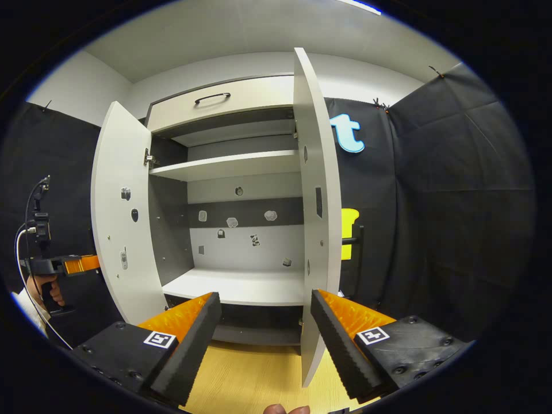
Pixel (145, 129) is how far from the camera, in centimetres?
About 18 cm from the camera.

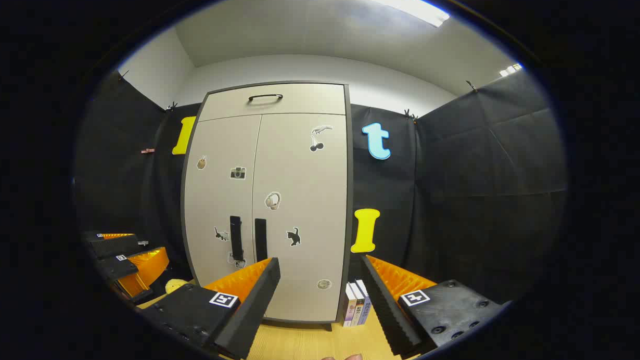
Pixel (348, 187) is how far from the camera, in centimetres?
About 45 cm from the camera.

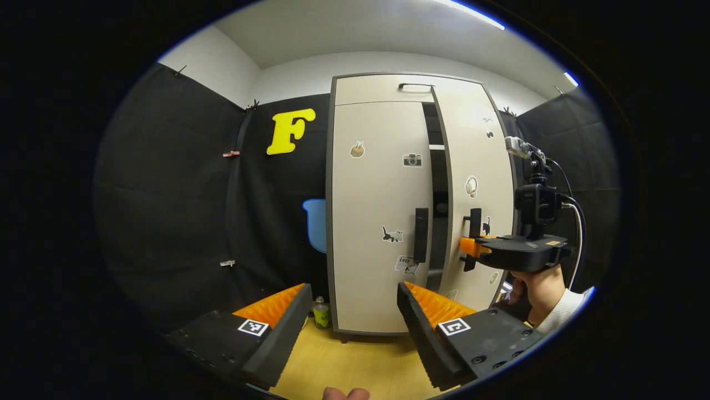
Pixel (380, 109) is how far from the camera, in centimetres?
About 44 cm from the camera.

